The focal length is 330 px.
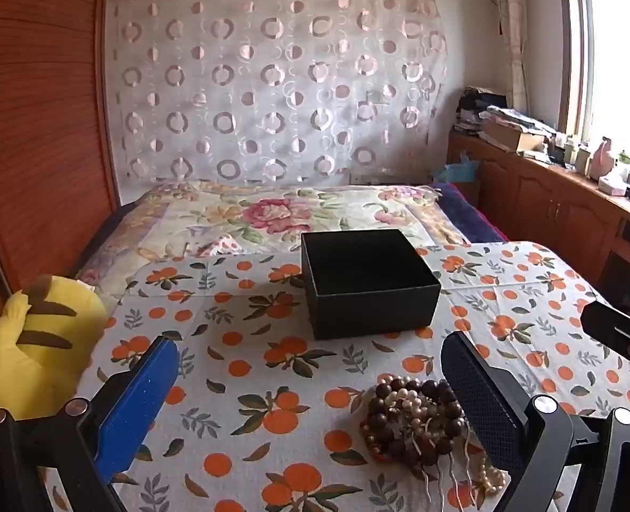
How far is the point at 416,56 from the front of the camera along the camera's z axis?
1.862 m

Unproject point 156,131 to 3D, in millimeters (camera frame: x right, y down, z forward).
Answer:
(-1068, -831, 1915)

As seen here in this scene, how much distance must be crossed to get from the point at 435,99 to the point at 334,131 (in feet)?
2.578

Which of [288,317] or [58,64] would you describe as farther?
[58,64]

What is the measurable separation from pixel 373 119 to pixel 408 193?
0.854 m

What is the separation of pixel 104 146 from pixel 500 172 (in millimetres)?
2054

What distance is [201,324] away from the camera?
0.337m

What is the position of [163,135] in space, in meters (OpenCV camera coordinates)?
(-1.019, -0.808, 1.933)

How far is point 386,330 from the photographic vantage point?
32.9cm

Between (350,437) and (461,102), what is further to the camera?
(461,102)

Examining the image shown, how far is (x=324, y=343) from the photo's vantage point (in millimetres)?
321

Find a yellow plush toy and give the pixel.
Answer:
(29, 351)

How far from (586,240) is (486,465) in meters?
1.435

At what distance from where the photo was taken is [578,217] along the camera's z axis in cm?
113.7

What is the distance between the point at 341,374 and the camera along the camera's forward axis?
286 mm

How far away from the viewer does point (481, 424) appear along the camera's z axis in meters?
0.073

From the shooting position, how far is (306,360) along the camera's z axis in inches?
11.82

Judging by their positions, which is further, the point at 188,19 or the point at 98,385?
the point at 188,19
